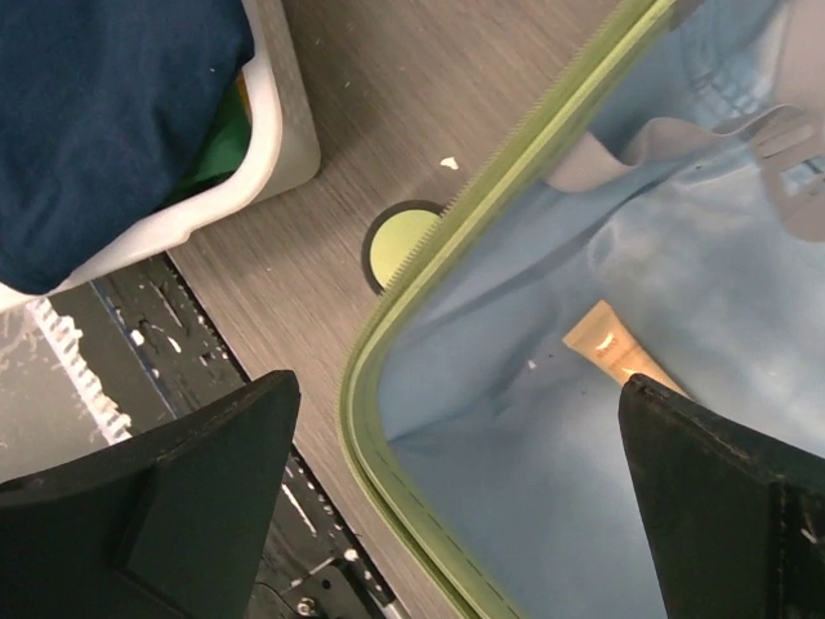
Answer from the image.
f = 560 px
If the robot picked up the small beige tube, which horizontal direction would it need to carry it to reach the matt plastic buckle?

right

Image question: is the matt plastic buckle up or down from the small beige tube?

up

